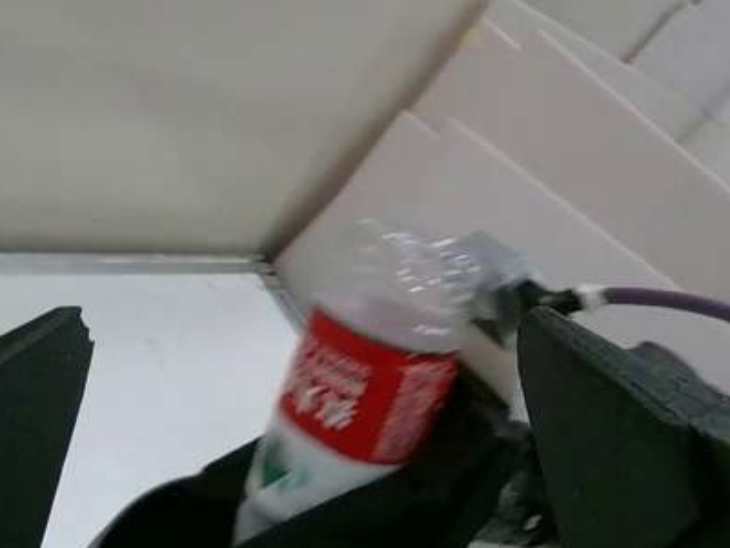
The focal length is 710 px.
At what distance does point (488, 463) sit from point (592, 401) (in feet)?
0.65

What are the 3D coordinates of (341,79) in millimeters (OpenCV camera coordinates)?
(-34, -273, 989)

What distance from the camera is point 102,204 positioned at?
0.89 meters

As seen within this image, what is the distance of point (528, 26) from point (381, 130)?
270 millimetres

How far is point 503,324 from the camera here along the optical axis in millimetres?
297

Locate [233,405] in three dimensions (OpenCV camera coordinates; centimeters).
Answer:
(-16.5, 16.4, 89.5)

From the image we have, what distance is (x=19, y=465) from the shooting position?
11.5 cm

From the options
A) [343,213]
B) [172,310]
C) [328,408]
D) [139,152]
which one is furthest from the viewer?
[343,213]

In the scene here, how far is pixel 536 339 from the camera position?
0.14 metres

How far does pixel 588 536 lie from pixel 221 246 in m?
1.04

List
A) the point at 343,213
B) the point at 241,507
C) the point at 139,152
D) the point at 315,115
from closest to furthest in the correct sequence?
1. the point at 241,507
2. the point at 139,152
3. the point at 315,115
4. the point at 343,213

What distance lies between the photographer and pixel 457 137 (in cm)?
106.6

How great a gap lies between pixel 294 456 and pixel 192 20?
23.90 inches

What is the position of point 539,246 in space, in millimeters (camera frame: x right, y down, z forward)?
(239, -38, 989)

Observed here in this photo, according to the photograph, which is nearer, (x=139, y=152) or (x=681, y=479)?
(x=681, y=479)

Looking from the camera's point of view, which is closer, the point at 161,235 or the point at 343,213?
the point at 161,235

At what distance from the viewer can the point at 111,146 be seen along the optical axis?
83.1cm

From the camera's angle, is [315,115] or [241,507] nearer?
[241,507]

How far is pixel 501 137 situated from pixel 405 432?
2.633 feet

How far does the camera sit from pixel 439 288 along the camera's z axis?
29.2cm

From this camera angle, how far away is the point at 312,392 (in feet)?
0.96

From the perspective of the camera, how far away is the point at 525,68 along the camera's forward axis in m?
1.02

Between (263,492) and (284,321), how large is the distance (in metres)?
0.79
